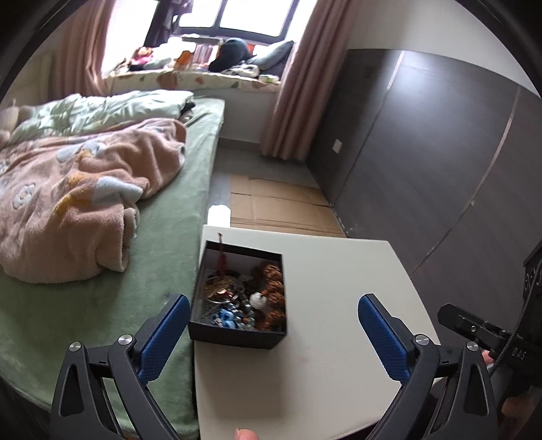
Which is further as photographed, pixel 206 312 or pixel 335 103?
pixel 335 103

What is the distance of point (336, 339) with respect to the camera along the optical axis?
265 millimetres

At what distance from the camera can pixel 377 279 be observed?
0.38m

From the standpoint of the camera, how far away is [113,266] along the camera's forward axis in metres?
0.22

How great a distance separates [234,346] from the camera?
22.3cm

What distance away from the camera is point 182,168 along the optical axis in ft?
1.54

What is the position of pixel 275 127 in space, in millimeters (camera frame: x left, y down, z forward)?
(-25, -831, 1457)

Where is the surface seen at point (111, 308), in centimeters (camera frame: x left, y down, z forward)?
(21.1, 9.6, 20.1)

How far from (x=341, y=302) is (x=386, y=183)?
0.82m

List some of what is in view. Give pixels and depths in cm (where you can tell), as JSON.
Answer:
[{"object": "black open box", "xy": [237, 333], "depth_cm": 19.2}, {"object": "dark panelled wall", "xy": [439, 152], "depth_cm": 58.4}, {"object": "pink blanket", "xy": [67, 202]}, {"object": "white table", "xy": [332, 355], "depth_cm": 24.5}, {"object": "brown bead bracelet", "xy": [273, 287]}, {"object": "red cord", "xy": [222, 257]}]

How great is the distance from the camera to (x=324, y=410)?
0.600 ft

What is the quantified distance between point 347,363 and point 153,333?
0.27m

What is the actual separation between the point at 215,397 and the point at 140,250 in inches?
9.25

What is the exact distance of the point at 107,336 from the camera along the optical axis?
174mm

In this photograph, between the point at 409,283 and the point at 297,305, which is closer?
the point at 297,305

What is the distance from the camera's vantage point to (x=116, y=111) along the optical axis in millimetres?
523

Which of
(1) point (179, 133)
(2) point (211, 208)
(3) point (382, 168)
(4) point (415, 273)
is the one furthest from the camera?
(2) point (211, 208)

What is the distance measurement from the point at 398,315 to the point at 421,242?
535 millimetres
